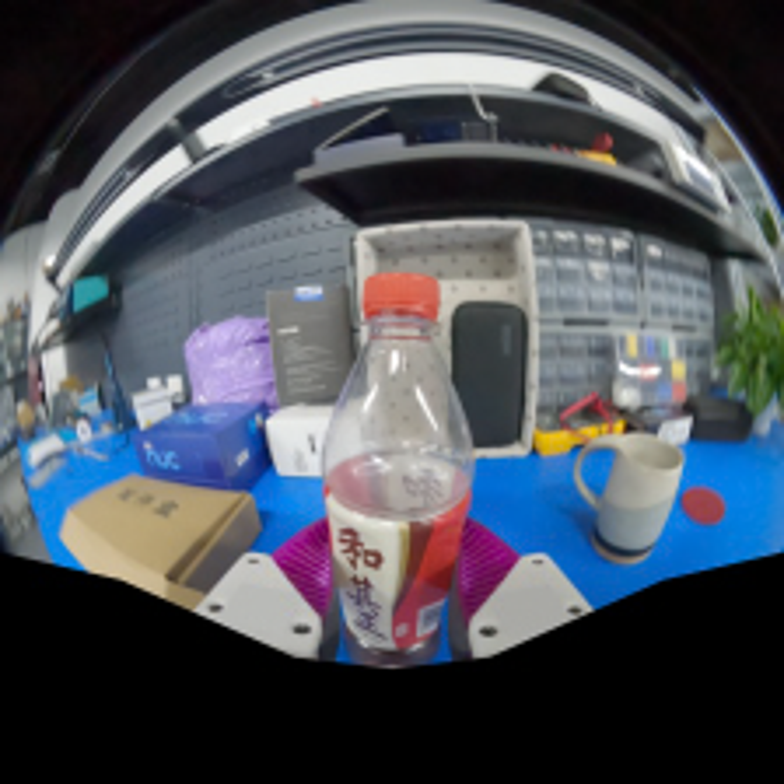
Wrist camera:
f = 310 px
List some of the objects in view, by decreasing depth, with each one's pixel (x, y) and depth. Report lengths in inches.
1. white box: [152, 407]; 25.9 in
2. purple plastic bag: [229, 362]; 19.5 in
3. dark gray box: [313, 337]; 18.8 in
4. white pegboard bin: [470, 260]; 17.6 in
5. white box: [295, 435]; 16.7 in
6. yellow tool: [547, 442]; 16.2 in
7. black case: [488, 341]; 15.9 in
8. blue box: [225, 446]; 13.9 in

